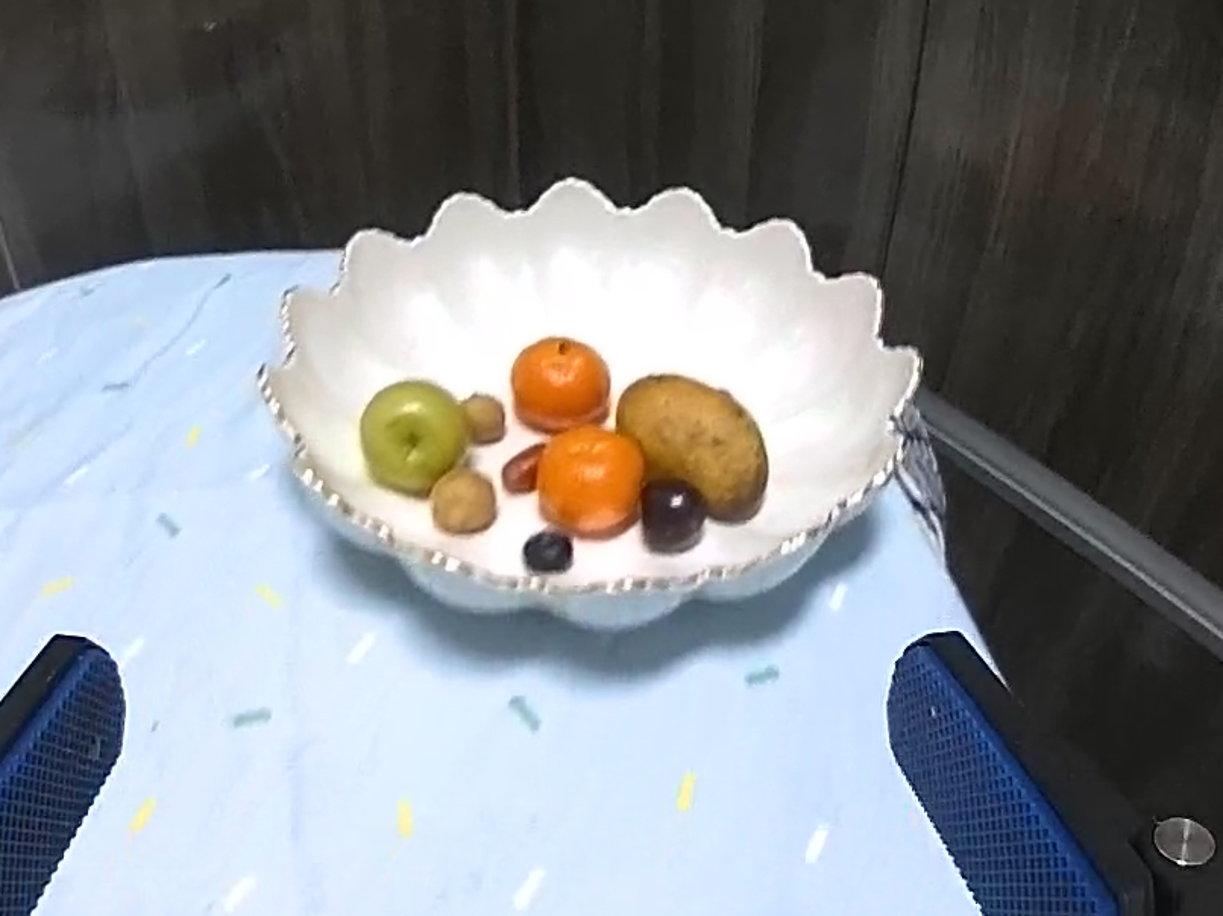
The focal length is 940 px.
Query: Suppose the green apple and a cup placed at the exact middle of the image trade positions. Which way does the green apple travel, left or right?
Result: right
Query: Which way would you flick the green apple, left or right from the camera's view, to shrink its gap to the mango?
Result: right
